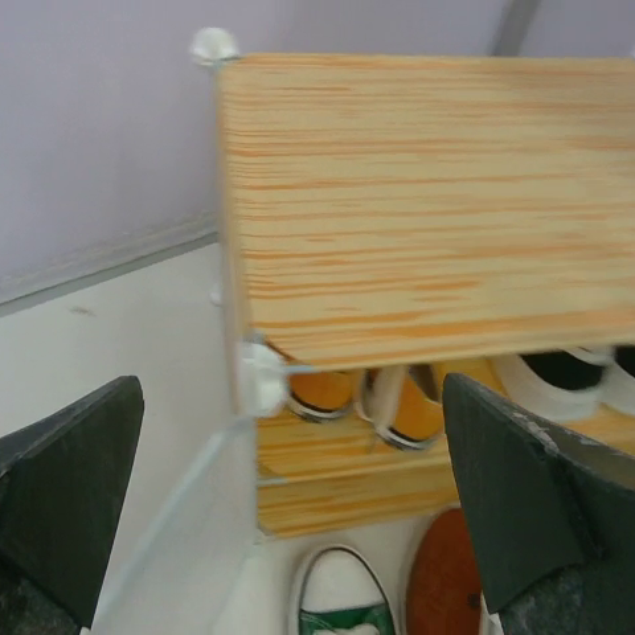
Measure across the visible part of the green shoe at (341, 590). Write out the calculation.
Real size: about 7.9 cm
Edges: (293, 590), (382, 590)
Size in pixels = 382 - 293 = 89 px
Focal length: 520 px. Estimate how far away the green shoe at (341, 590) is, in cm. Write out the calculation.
Depth = focal length * real size / size in pixels = 520 * 7.9 / 89 = 46.2 cm
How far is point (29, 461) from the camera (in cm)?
8.6
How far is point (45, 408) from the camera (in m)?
0.550
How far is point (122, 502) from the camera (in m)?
0.131
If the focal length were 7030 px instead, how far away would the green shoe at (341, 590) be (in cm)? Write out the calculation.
Depth = focal length * real size / size in pixels = 7030 * 7.9 / 89 = 624.0 cm
